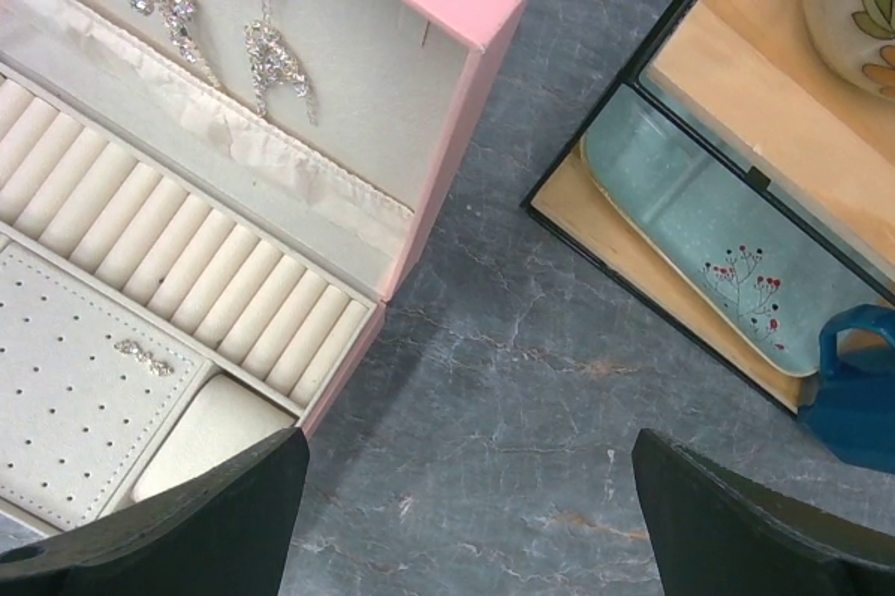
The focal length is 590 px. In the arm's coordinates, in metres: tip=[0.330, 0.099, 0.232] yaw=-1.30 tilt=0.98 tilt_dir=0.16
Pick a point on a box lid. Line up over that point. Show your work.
Box lid: at (350, 186)
Going straight down, the gripper lands at: (412, 431)
Offset right in the image ~ -0.035 m
Offset up in the image ~ 0.103 m
Image right, in the arm's axes = (cos(yaw), sin(yaw)) = (cos(-1.30), sin(-1.30)) = (0.267, -0.964)
Image up, in the arm's axes = (-sin(yaw), cos(yaw)) = (0.964, 0.267)
Move = offset right * image right + offset up * image up = -0.035 * (0.267, -0.964) + 0.103 * (0.964, 0.267) = (0.090, 0.061) m
Goal = tip + move = (0.330, 0.099) + (0.090, 0.061) = (0.420, 0.160) m
Length of the move = sqrt(0.090**2 + 0.061**2) = 0.109 m
Lined up already (within 0.02 m)? 0.109 >= 0.02, so no
